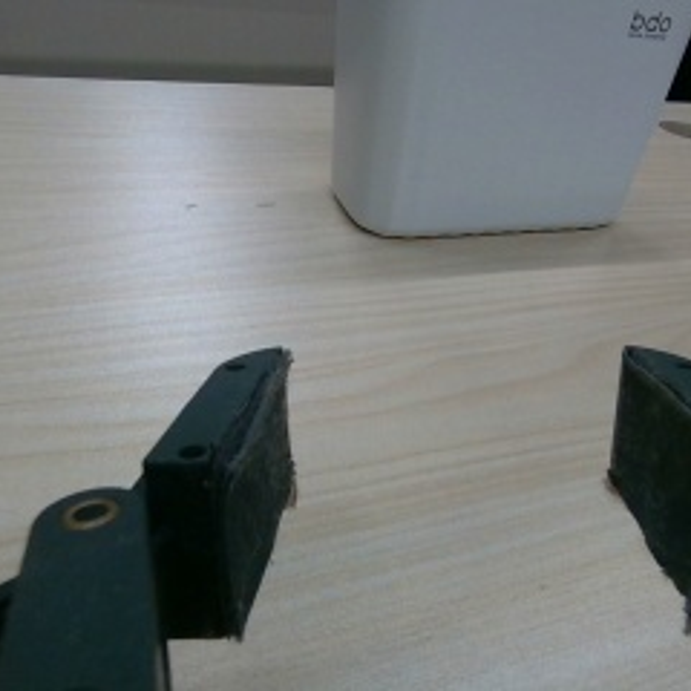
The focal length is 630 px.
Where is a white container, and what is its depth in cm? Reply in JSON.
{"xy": [502, 93], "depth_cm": 24.7}
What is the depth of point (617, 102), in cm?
26.8
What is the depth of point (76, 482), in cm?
15.1
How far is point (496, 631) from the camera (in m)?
0.135
